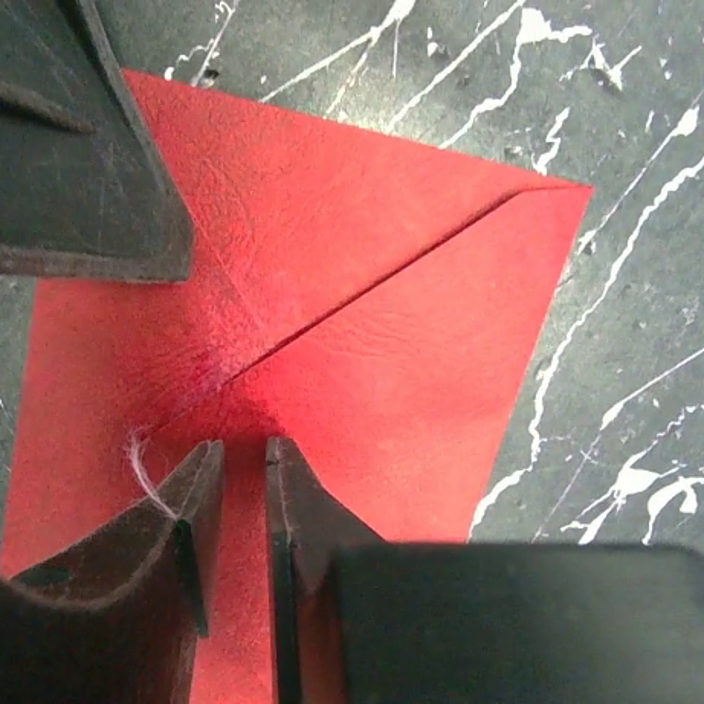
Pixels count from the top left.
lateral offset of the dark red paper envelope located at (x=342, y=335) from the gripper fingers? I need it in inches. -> right by 0.9 in
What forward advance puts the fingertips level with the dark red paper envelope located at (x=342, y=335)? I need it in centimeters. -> roughly 1.7 cm
